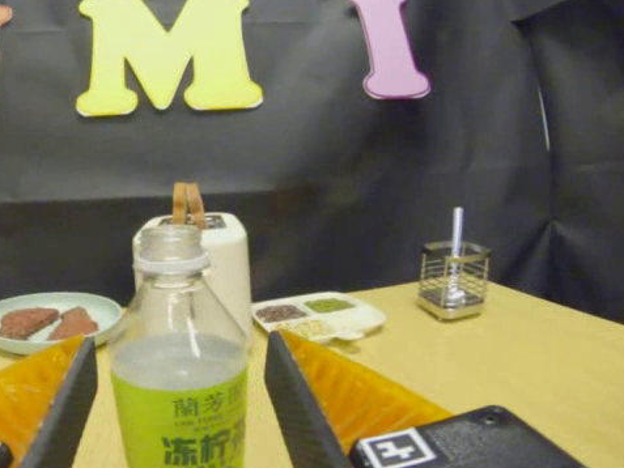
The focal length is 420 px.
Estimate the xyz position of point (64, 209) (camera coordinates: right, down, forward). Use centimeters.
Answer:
(-41.1, -3.8, 62.1)

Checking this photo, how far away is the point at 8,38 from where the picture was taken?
0.553 meters

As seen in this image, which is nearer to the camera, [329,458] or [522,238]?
[329,458]

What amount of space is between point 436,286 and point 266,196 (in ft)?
1.138

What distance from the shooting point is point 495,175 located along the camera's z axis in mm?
914

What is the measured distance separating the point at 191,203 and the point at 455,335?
0.389m

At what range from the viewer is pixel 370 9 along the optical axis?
78.0 centimetres

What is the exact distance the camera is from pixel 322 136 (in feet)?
2.503

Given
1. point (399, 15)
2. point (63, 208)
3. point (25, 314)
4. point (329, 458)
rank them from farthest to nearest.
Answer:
point (399, 15) → point (63, 208) → point (25, 314) → point (329, 458)

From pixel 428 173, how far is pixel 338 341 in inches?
19.48

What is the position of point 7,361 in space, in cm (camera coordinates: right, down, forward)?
(-32.6, 18.7, 37.0)

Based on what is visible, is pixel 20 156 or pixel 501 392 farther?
pixel 20 156

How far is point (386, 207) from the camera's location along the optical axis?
828 mm

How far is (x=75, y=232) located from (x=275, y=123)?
41.8 cm

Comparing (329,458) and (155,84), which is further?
(155,84)

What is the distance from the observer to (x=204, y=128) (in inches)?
27.46

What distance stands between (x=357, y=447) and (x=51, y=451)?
0.228 feet

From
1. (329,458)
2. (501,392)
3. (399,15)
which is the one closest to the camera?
(329,458)

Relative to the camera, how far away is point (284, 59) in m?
0.734

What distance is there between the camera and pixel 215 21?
0.686 meters

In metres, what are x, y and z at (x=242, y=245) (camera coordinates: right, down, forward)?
(-0.074, 0.014, 0.452)

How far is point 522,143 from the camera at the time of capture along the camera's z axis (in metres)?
0.930

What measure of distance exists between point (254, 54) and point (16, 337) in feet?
2.209
